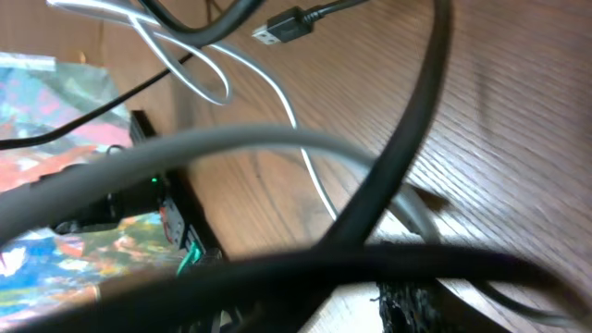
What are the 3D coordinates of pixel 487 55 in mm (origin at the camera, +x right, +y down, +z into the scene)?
(98, -55, 149)

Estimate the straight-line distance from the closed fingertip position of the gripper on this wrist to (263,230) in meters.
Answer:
0.230

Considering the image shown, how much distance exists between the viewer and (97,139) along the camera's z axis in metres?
0.978

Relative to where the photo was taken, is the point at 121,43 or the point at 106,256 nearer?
the point at 121,43

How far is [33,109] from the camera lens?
828mm

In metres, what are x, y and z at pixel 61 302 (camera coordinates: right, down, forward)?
(-1.056, 0.624, 1.354)

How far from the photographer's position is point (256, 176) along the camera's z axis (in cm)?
31.5

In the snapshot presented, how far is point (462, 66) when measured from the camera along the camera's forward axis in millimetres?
159

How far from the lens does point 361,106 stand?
0.687 ft

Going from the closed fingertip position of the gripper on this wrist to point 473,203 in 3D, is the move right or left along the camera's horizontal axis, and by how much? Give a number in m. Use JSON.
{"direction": "right", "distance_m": 0.099}

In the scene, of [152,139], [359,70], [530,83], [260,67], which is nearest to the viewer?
[530,83]

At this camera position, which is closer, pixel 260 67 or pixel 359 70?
pixel 359 70

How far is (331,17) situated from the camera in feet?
0.719

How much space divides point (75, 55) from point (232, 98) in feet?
2.410

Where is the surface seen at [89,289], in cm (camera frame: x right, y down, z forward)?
(-96.1, 58.3, 139.8)

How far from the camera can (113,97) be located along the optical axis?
919 mm

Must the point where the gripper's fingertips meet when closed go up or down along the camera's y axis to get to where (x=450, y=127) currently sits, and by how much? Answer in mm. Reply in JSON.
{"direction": "up", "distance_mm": 56}

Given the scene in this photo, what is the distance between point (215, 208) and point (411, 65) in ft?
0.981

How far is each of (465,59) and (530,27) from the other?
0.029 meters

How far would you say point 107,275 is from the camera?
1415 millimetres

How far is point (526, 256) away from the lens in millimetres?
148

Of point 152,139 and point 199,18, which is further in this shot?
point 152,139

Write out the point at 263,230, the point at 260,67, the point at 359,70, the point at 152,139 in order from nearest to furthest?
the point at 359,70 < the point at 260,67 < the point at 263,230 < the point at 152,139

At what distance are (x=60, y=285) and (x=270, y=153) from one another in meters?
1.515

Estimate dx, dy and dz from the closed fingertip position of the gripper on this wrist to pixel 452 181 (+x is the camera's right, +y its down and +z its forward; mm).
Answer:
(91, -25, 75)

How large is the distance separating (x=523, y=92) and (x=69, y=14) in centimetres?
97.1

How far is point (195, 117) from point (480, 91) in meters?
0.347
